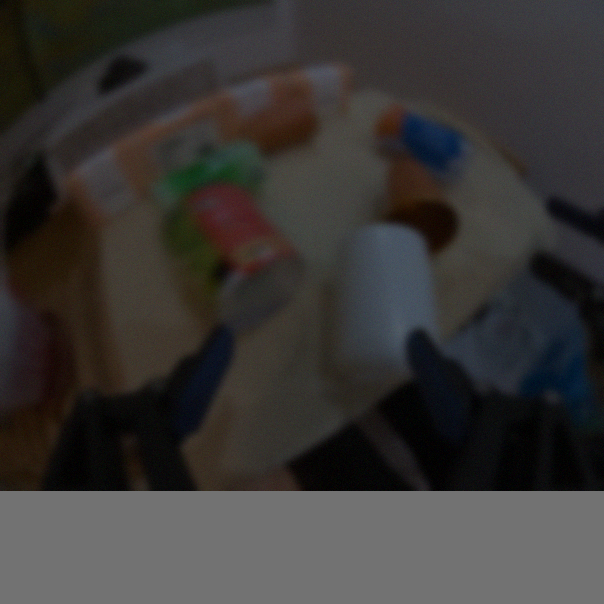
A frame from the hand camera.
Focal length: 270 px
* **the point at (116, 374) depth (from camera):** 0.208 m.
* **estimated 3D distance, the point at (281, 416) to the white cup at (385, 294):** 0.123 m.
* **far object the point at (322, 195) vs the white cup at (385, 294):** The point at (322, 195).
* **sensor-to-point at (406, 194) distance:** 0.214 m.
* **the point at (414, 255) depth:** 0.174 m.
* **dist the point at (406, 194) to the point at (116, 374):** 0.337 m.
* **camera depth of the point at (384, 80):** 1.097 m.
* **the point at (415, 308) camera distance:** 0.155 m.
